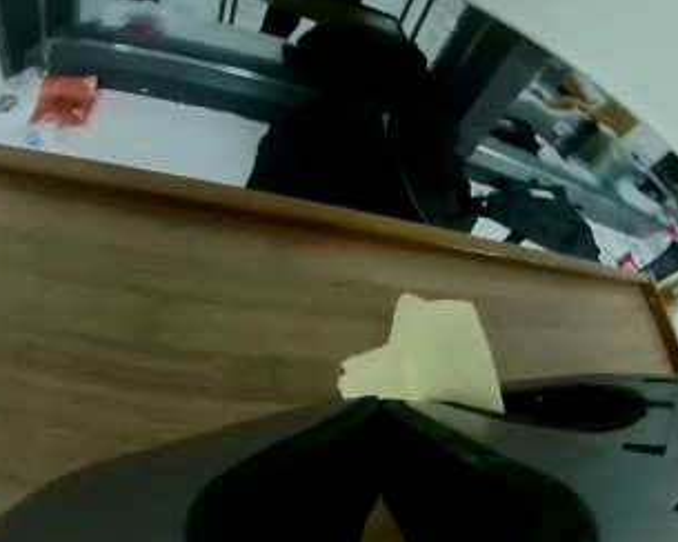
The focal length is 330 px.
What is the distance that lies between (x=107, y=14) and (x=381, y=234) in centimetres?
100.8

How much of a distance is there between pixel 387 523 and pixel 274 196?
0.549ft

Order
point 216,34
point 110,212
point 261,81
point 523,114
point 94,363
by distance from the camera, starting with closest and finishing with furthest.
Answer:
point 94,363, point 110,212, point 261,81, point 216,34, point 523,114

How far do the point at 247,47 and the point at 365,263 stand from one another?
0.805 metres

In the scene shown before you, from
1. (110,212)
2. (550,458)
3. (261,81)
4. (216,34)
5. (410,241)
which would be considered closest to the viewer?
(550,458)

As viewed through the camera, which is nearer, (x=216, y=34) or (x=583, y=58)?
(x=583, y=58)

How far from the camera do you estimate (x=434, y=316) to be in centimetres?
14.4

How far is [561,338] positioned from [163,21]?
1.037 metres

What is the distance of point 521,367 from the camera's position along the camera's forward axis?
18.5 cm

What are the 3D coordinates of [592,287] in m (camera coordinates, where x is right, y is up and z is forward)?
(0.216, -0.018, 0.242)

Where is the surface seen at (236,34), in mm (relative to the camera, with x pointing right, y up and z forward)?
(-287, 625, 760)

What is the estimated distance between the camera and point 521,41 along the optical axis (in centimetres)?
42.5

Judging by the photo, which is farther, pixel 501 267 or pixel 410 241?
pixel 501 267

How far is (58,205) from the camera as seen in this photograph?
13.8 cm

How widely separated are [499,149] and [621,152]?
0.778 metres

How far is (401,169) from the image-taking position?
55.0cm

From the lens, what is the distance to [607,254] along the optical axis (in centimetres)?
85.5

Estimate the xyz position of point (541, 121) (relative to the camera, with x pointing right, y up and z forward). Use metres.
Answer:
(0.771, 0.570, 1.070)

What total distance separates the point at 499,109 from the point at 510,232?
29.3cm

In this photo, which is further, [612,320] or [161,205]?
[612,320]

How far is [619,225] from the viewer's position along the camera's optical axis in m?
0.994

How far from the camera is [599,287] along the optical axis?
24.6 cm

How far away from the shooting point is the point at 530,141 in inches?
36.38
